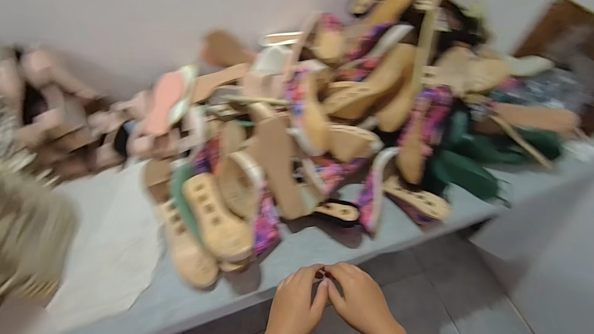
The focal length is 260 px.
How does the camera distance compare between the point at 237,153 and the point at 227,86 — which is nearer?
the point at 237,153

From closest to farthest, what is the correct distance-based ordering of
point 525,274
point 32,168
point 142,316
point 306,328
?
point 306,328
point 142,316
point 32,168
point 525,274

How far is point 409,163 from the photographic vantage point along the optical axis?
2.003ft

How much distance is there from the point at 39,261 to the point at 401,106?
2.896ft

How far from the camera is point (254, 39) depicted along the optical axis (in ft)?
2.788

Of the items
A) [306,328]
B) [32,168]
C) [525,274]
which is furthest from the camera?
[525,274]

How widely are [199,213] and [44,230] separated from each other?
334 mm

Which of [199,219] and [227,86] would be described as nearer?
[199,219]

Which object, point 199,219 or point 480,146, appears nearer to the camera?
point 199,219

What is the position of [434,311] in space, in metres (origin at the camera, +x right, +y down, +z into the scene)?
(0.617, 0.651, 1.169)

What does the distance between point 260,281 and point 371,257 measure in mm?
264

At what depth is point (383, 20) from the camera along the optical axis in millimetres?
661

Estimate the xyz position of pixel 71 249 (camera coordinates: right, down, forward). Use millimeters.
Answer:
(-528, 193, 609)

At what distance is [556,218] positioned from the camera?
0.809m

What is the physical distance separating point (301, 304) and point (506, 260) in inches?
44.20

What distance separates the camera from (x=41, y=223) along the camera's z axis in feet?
1.817

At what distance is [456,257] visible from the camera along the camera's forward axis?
1.277 meters

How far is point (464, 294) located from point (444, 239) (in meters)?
0.250

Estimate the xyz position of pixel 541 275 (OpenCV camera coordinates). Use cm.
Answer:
(91.0, 40.2, 96.5)

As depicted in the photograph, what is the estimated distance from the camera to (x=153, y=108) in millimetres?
733

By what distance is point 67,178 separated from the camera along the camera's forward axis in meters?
0.696

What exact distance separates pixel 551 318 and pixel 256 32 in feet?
4.904

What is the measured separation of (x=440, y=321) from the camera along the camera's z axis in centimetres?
114.5
